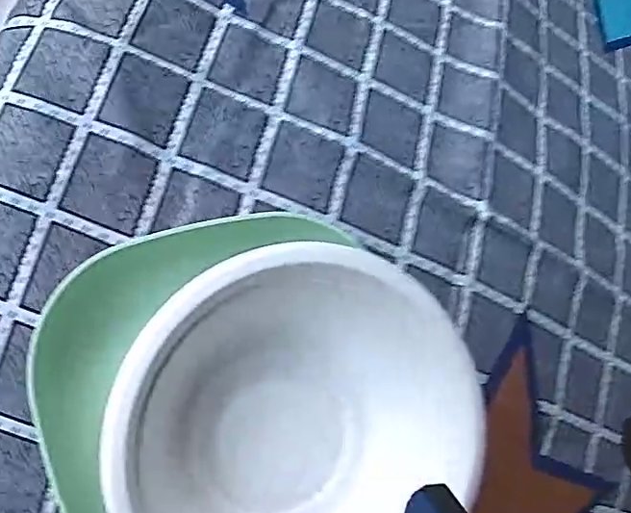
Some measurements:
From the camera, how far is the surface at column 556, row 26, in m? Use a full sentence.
The distance from the camera to the surface at column 556, row 26 is 0.371 m.
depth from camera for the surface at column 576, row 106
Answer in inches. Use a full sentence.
The surface at column 576, row 106 lies at roughly 14.0 in from the camera.
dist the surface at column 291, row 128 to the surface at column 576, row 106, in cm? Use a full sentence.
The distance of the surface at column 291, row 128 from the surface at column 576, row 106 is about 20.7 cm.
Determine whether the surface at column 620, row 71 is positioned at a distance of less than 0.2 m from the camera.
no
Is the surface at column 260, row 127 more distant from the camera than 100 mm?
yes
